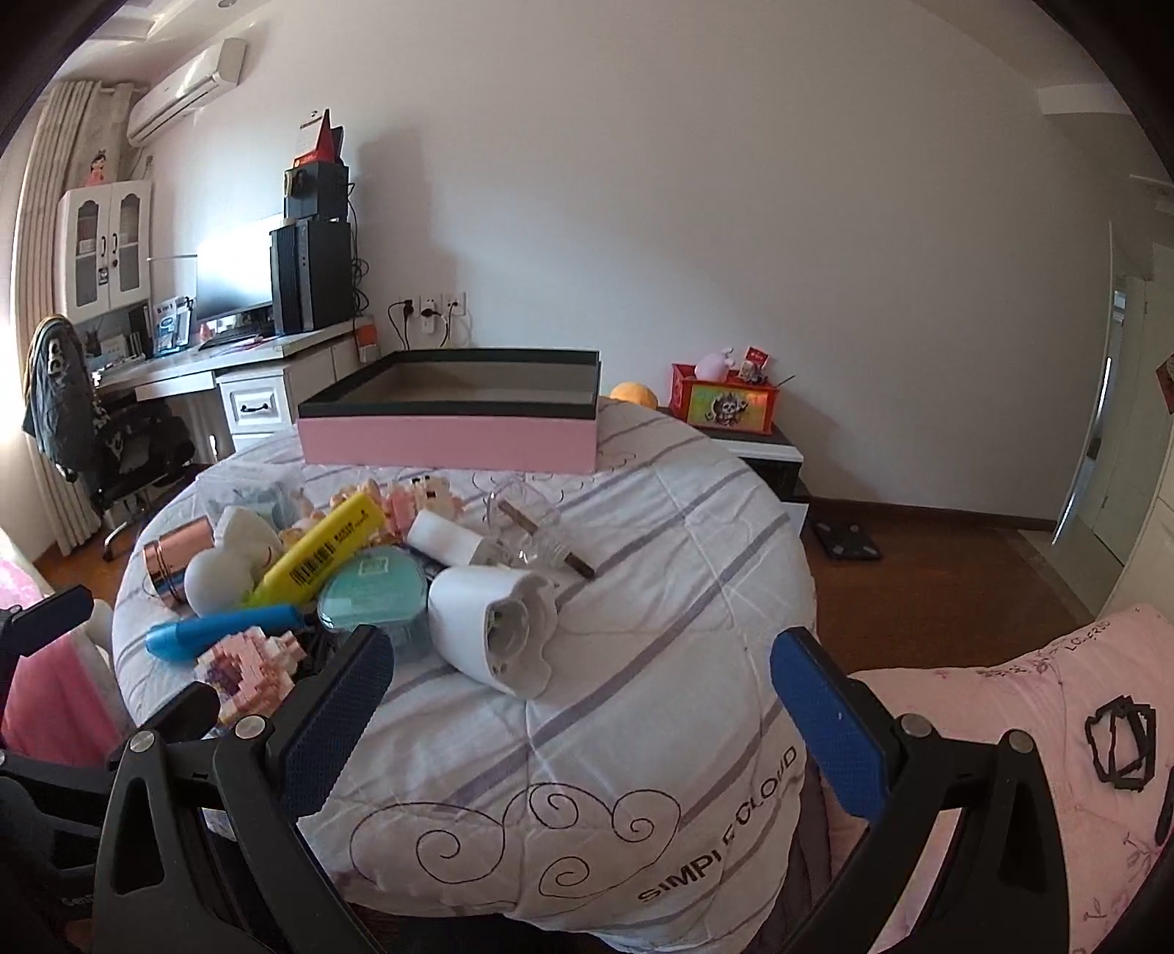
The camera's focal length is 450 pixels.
**To find the yellow marker located at (336,538) in a copy of this photo flipped top-to-bottom, should you look on the right or left?**
left

**With sorted(objs, key=lambda o: -o.x), would the yellow marker located at (336,538) appear after or before a detection at the image's centre column?**
after

